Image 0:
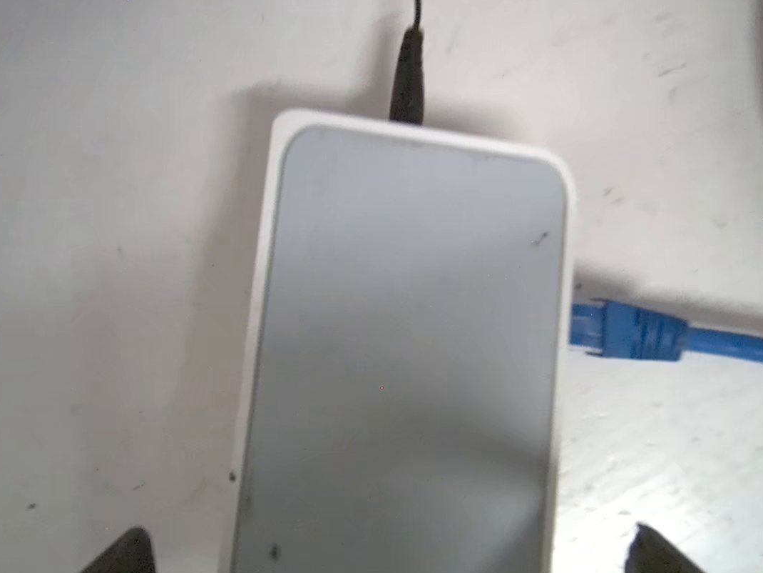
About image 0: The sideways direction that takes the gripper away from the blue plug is left.
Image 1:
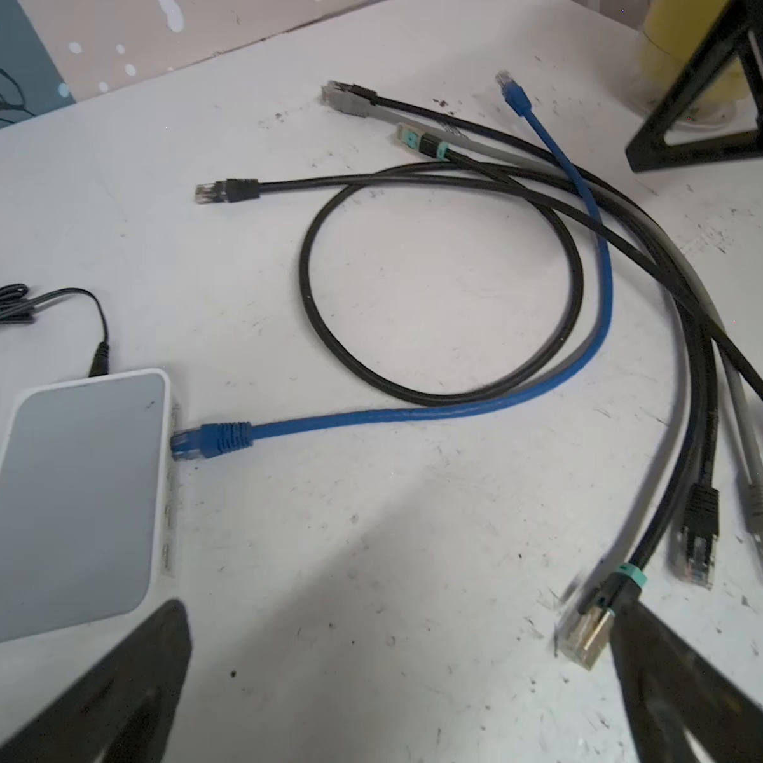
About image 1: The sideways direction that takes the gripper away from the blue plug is right.
